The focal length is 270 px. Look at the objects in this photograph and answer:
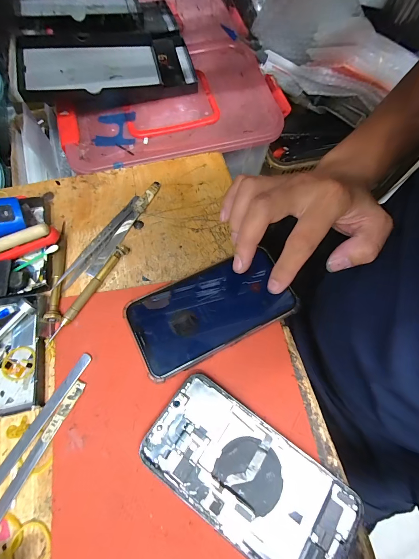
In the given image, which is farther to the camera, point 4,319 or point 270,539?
point 4,319

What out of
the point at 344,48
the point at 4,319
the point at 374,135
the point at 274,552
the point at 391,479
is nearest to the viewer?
the point at 274,552

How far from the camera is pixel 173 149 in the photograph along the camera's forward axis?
14.57 inches

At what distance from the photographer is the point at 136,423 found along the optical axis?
21.7 centimetres

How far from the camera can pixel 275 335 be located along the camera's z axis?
250 mm

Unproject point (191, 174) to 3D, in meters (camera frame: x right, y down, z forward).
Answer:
(-0.021, -0.125, 0.317)

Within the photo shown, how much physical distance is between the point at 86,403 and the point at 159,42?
489mm

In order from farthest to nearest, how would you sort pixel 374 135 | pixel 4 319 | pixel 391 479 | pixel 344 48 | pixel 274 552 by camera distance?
1. pixel 344 48
2. pixel 391 479
3. pixel 374 135
4. pixel 4 319
5. pixel 274 552

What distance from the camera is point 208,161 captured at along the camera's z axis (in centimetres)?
32.5

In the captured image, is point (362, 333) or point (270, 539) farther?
point (362, 333)

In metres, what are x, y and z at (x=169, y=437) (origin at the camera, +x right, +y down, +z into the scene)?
(-0.031, 0.125, 0.211)

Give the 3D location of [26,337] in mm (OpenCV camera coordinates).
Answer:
(-167, 53, 242)

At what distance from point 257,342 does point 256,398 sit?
0.047 meters

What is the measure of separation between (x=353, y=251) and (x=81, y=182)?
29.3cm

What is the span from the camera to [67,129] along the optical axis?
1.216 feet

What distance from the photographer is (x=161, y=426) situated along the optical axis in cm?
21.0

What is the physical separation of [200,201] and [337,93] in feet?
1.063

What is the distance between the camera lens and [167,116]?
0.384 m

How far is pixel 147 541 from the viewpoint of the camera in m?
0.190

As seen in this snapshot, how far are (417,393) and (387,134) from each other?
0.254 metres

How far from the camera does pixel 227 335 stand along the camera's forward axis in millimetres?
239

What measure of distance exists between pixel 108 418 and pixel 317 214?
23.2 cm
